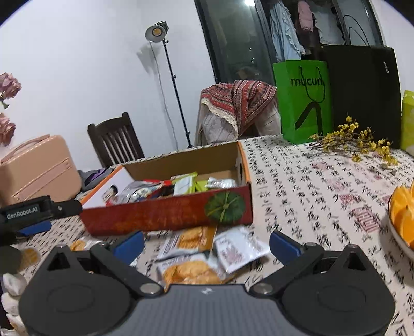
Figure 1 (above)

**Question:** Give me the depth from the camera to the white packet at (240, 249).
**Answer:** 9.0 inches

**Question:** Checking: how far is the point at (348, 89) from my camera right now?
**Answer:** 16.3 inches

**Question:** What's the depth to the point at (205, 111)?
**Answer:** 47.1 inches

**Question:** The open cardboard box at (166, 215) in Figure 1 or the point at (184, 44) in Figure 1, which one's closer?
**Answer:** the open cardboard box at (166, 215) in Figure 1

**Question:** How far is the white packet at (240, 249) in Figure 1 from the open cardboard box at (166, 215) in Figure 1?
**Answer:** 4.9 inches

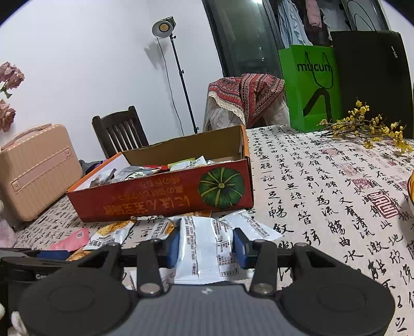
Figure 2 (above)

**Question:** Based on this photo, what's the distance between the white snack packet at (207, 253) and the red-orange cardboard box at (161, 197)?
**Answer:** 6.0 inches

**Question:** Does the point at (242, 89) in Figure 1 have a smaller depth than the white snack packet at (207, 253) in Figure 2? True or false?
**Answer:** false

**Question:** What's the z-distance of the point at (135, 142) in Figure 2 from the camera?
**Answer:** 46.4 inches

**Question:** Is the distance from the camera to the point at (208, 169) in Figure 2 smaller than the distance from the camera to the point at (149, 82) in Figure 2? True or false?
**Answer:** true

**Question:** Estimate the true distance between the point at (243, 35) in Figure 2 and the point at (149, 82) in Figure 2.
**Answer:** 43.2 inches

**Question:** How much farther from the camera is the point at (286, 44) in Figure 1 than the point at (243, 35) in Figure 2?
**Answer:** 12.2 inches

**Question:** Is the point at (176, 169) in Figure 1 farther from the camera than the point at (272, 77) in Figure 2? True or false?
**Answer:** false

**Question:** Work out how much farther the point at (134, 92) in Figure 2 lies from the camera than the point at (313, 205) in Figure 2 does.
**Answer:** 41.0 inches

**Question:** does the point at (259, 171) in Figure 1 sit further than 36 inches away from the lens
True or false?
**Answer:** false

